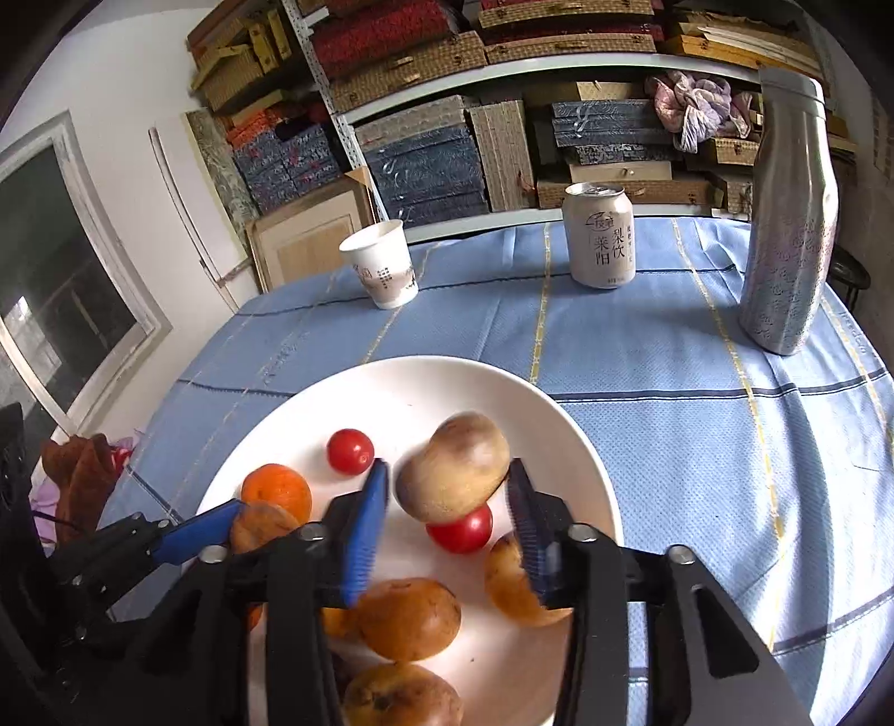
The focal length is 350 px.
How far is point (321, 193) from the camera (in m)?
1.089
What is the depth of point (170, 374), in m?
1.003
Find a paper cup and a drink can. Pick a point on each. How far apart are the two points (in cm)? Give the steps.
Paper cup: pixel (377, 253), depth ≈ 32.1 cm
Drink can: pixel (597, 213), depth ≈ 23.6 cm
Gap in the image plane ≈ 19.1 cm
Depth gap = 32.1 − 23.6 = 8.5 cm
Distance = √(gap in the image plane² + depth gap²) = √(19.1² + 8.5²) = 20.9 cm
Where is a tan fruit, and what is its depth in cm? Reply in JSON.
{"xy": [507, 586], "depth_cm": 11.3}
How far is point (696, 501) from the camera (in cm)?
13.8
